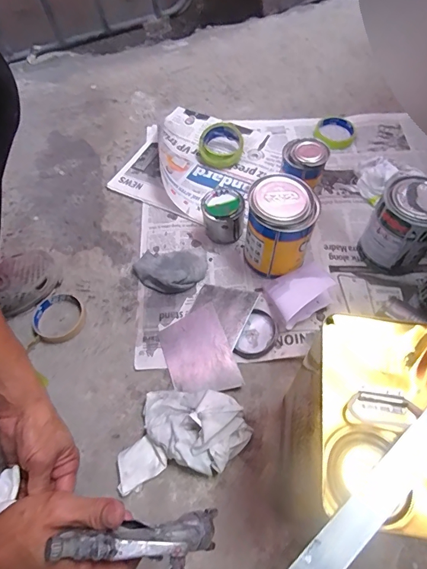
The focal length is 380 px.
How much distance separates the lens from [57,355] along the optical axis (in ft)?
1.954

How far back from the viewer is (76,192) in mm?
781

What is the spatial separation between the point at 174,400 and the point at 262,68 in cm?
87.8

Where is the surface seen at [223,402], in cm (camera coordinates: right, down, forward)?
(1.4, 15.7, 50.7)

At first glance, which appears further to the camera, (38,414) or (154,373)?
(154,373)

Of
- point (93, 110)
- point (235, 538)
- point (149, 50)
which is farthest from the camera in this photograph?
point (149, 50)

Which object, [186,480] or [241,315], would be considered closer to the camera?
[186,480]

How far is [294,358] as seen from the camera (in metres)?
0.575

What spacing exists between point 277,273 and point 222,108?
47.9 cm

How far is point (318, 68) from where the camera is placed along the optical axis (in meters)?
0.987

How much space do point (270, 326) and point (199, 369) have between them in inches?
5.07

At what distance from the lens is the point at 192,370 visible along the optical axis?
1.879 ft

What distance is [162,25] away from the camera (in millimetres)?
1040

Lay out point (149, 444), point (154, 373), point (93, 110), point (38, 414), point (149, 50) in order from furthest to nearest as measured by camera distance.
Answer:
point (149, 50) → point (93, 110) → point (154, 373) → point (149, 444) → point (38, 414)

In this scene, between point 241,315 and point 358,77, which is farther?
point 358,77

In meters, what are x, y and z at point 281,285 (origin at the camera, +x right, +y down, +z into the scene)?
(0.108, 0.003, 0.605)

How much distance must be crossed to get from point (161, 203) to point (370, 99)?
1.931 feet

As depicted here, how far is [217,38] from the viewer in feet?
3.588

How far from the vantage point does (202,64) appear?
1015 mm

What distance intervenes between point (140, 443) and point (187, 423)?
0.072 m

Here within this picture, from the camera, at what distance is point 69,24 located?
40.09 inches

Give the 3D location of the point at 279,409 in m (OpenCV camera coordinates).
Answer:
(0.093, 0.177, 0.542)

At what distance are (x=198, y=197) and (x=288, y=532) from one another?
56.9cm
